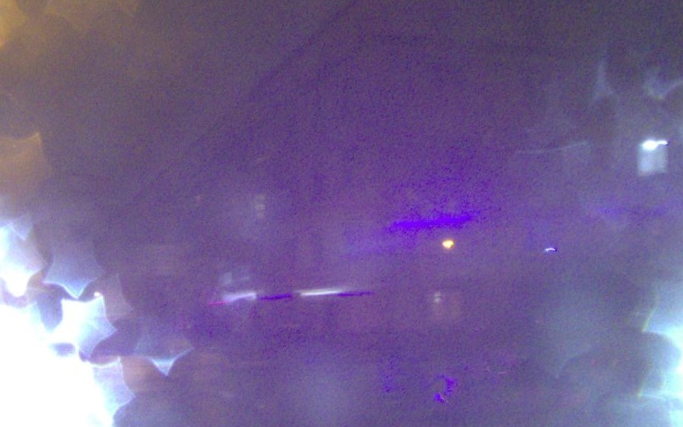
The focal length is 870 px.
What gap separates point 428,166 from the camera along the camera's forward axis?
38430 millimetres

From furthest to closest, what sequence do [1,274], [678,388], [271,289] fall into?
[1,274], [271,289], [678,388]

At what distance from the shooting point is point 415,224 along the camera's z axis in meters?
37.8

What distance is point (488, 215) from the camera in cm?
3929

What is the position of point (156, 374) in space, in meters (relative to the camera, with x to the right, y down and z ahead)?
(-4.08, 3.43, 18.94)

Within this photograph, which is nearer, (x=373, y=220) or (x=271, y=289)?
(x=373, y=220)

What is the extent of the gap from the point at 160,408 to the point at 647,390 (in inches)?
412

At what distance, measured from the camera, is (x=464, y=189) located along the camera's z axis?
1534 inches

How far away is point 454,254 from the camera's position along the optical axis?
3830 cm

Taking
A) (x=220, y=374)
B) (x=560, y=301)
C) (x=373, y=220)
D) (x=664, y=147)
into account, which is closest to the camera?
(x=220, y=374)

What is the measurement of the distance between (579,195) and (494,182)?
421 cm

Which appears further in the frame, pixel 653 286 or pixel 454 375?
pixel 653 286

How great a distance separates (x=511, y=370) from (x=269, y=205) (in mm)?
25943

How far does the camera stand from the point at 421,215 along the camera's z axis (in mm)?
37966

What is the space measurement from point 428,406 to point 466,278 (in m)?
21.4

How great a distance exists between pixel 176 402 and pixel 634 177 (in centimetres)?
2820

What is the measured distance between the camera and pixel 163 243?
16710mm

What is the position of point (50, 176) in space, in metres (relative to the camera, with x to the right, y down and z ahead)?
(-8.35, -1.14, 24.43)

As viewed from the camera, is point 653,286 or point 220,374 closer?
point 220,374

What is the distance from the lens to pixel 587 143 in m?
41.8

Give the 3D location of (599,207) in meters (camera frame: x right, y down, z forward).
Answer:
(10.80, -0.06, 41.49)

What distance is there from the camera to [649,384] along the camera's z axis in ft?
66.8

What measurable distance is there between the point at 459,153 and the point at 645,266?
29.3 feet
